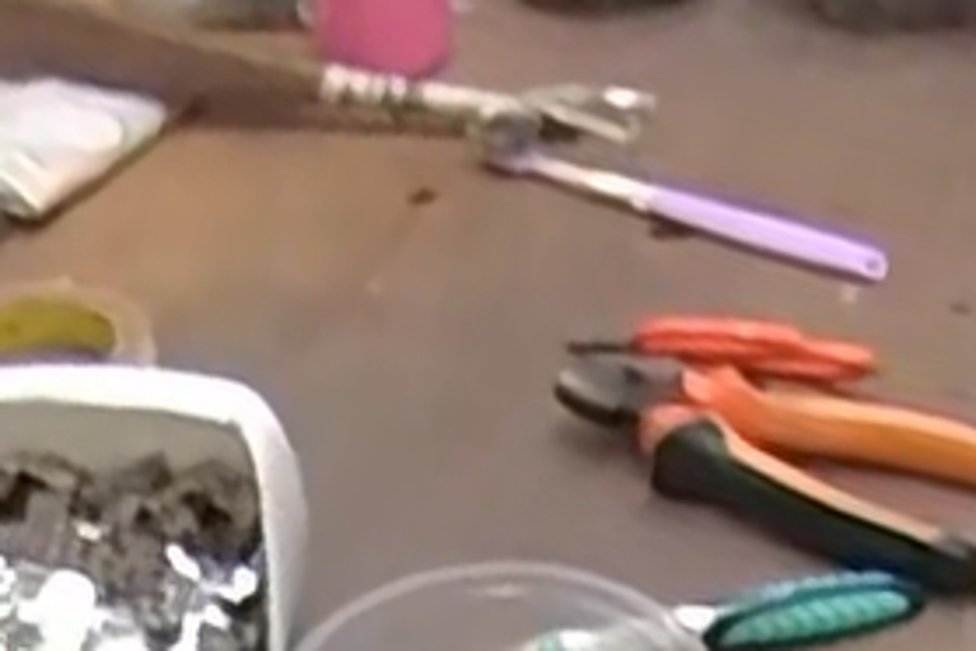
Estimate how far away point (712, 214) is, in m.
0.831
